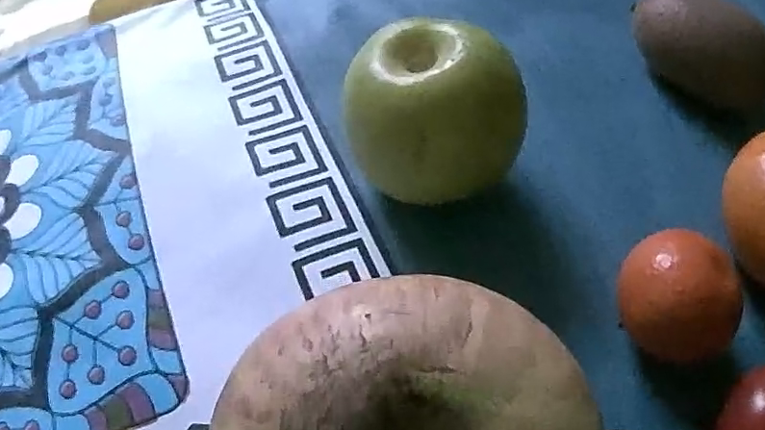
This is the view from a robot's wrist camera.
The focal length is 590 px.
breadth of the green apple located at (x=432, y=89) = 4.9 centimeters
